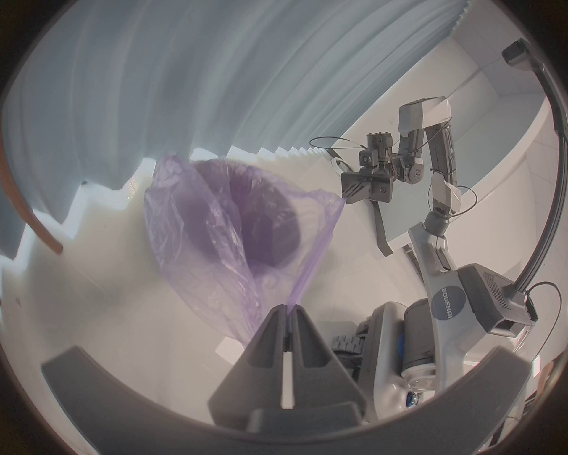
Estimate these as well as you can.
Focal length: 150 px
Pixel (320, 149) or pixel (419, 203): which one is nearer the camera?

pixel (419, 203)

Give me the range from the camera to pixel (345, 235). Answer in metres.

0.977

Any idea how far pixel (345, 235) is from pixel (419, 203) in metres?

0.943

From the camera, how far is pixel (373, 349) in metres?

0.279

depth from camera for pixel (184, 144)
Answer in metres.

0.357

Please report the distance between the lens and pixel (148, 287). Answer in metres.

0.255

